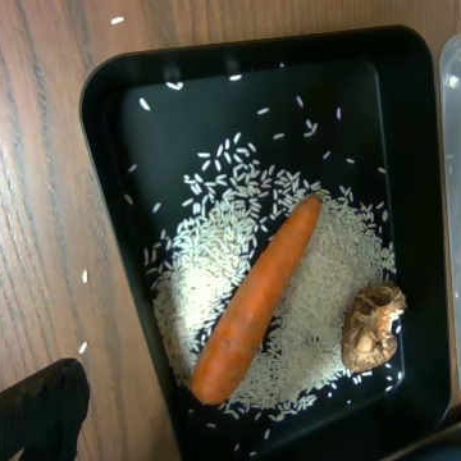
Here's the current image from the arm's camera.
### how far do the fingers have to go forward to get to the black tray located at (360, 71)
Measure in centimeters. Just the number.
20.4

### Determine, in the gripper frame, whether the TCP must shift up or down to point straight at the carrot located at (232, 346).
down

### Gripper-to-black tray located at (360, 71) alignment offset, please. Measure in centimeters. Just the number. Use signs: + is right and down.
(+4.7, -4.8)

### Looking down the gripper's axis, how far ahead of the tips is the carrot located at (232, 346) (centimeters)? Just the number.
11.1

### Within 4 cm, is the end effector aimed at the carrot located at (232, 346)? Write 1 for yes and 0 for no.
0

